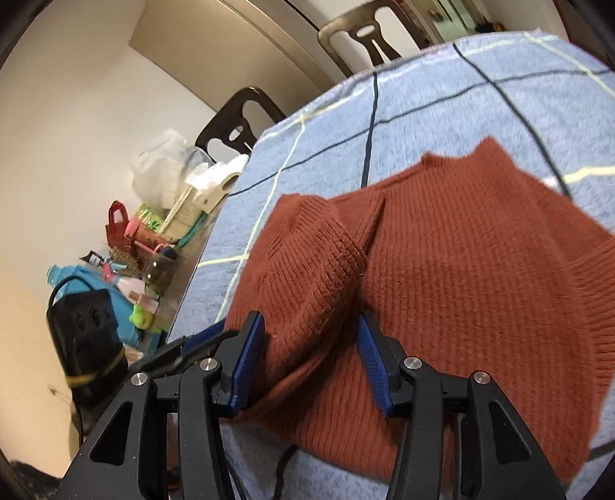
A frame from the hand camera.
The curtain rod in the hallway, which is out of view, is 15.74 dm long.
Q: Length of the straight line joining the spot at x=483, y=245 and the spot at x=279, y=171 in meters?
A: 0.334 m.
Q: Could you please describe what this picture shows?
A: A two-fingered gripper is at a rust-red knit garment lying on a blue cloth with dark and pale lines, with chairs and a cluttered surface in the background.
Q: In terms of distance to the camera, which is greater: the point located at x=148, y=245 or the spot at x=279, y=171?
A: The point located at x=148, y=245.
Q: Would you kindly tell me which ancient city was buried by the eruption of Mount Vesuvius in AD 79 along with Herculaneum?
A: Pompeii was buried along with Herculaneum.
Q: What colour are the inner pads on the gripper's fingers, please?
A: Dark blue
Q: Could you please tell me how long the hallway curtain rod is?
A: 15.74 dm
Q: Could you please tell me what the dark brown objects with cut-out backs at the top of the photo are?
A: Chairs
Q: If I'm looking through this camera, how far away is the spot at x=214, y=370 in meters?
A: 0.074 m.
